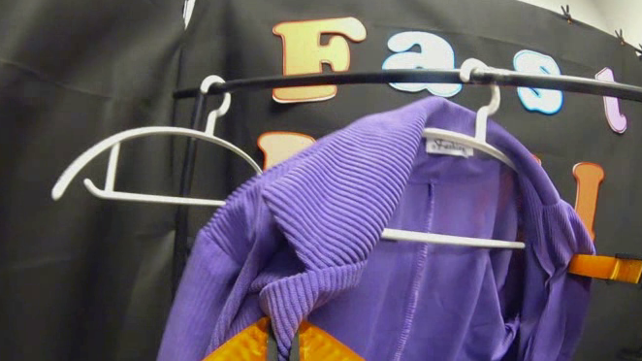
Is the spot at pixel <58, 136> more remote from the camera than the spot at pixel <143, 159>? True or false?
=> false
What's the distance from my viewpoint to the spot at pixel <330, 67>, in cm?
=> ~77.4 cm
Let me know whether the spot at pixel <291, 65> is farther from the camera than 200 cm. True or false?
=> false
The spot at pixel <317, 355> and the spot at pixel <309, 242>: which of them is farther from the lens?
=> the spot at pixel <309, 242>
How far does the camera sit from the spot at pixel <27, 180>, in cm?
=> ~31.6 cm
